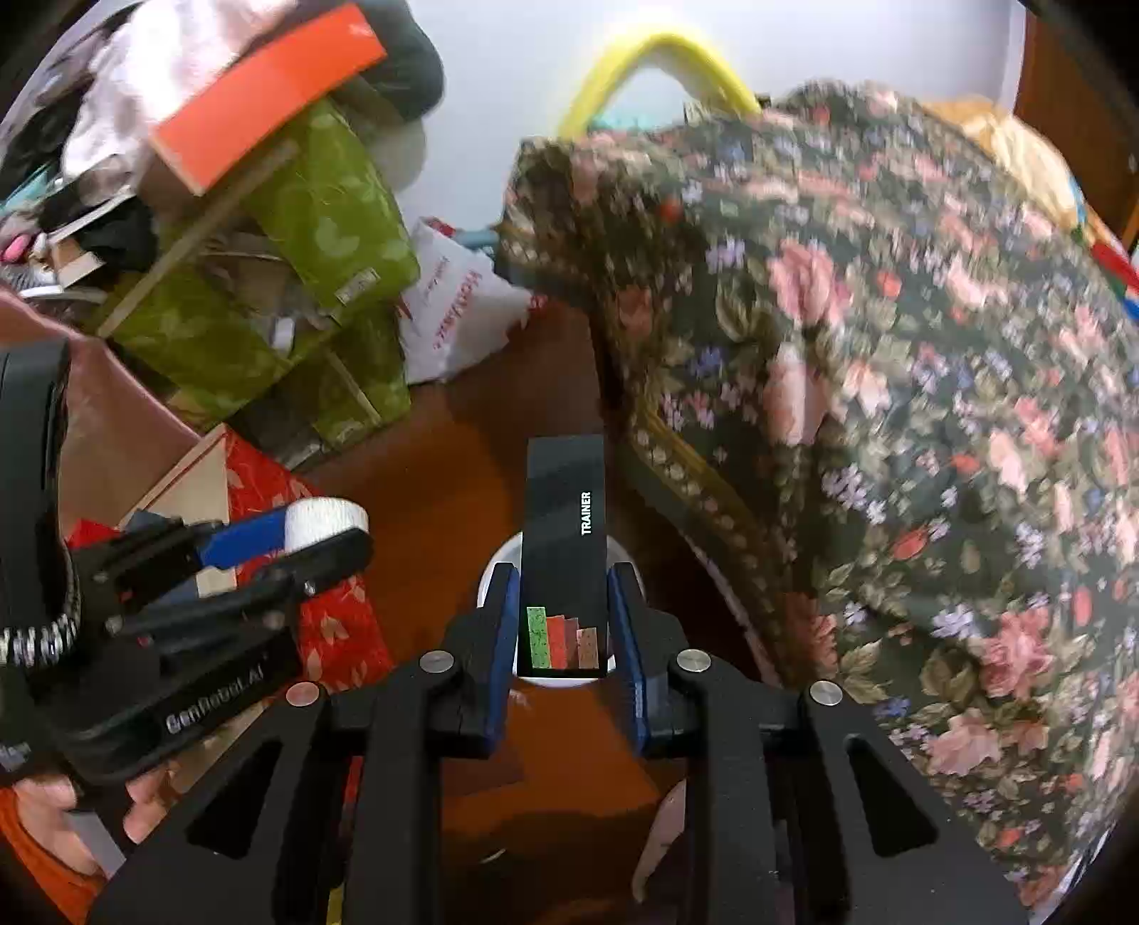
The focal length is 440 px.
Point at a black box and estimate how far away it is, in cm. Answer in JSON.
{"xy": [563, 534], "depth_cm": 12.5}
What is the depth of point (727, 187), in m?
0.265
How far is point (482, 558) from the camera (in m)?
0.703
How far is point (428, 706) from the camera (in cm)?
6.6
